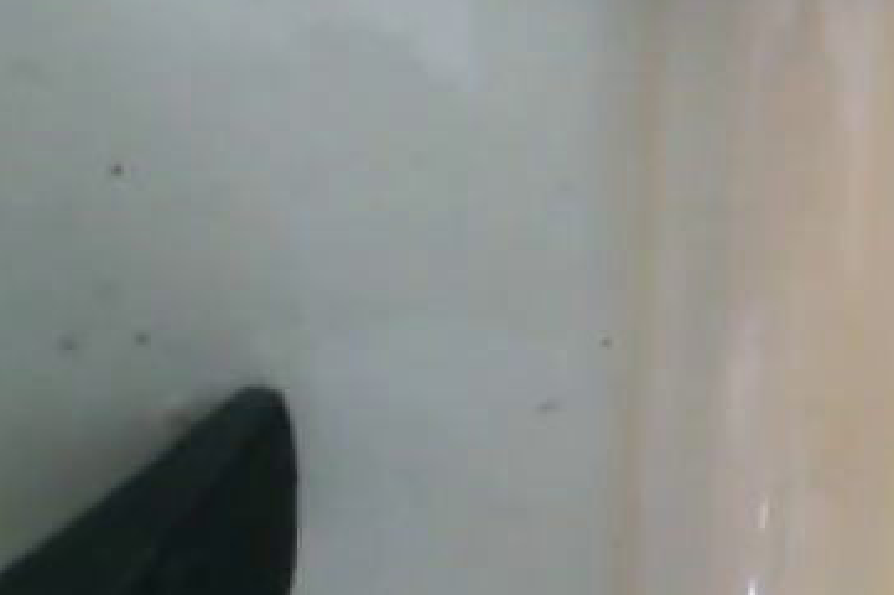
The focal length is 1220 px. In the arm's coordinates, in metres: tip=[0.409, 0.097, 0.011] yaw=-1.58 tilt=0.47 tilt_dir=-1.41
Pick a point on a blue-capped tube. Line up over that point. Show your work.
Blue-capped tube: at (756, 313)
Where the gripper would land: (552, 413)
Offset right in the picture ≈ 0.025 m
Offset up in the picture ≈ 0.008 m
Picture right, in the arm's axes = (cos(yaw), sin(yaw)) = (cos(-1.58), sin(-1.58)) = (-0.009, -1.000)
Picture up, in the arm's axes = (-sin(yaw), cos(yaw)) = (1.000, -0.009)
Move = offset right · picture right + offset up · picture up = 0.025 · (-0.009, -1.000) + 0.008 · (1.000, -0.009) = (0.008, -0.025) m
New position = tip + move = (0.409, 0.097) + (0.008, -0.025) = (0.417, 0.072) m
Length of the move = √(0.008² + (-0.025)²) = 0.026 m
Lined up to begin with (within 0.02 m)? 0.026 ≥ 0.02, so no
